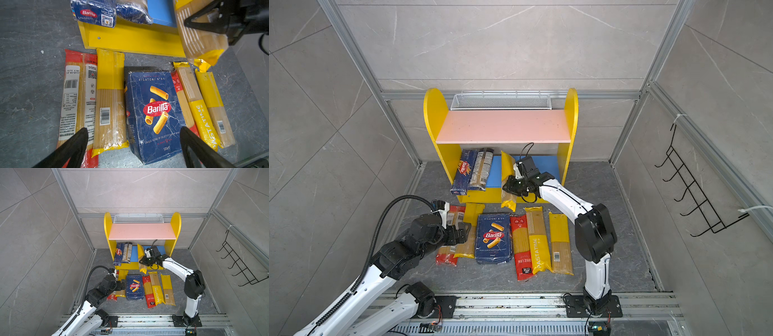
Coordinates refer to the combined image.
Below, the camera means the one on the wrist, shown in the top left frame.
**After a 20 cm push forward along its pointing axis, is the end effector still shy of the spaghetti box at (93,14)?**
nope

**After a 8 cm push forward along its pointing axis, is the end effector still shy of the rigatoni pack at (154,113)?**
yep

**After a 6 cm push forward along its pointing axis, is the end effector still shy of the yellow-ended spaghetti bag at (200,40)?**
yep

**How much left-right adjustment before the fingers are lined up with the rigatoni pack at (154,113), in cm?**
right: 5.4 cm

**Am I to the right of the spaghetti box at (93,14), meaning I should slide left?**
yep

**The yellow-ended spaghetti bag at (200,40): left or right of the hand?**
right

